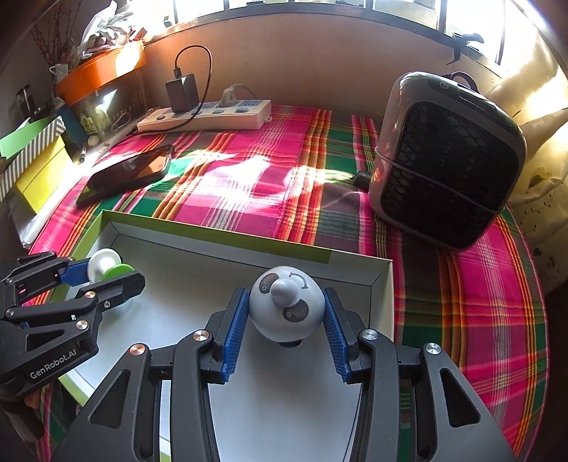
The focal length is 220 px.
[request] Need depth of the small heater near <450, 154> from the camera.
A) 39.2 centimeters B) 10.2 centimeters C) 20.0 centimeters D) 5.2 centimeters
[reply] B)
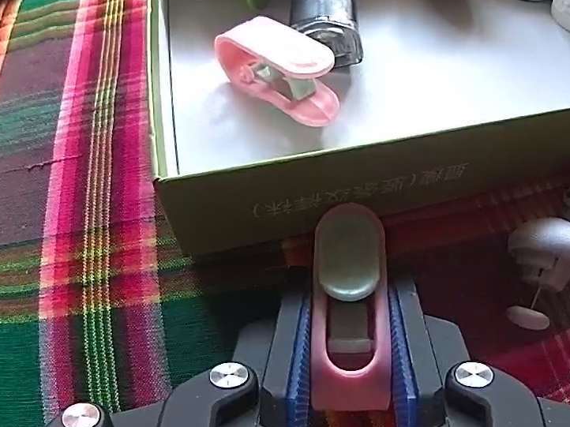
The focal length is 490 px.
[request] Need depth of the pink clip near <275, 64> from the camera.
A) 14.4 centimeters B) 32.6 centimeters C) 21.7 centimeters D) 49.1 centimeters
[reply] A)
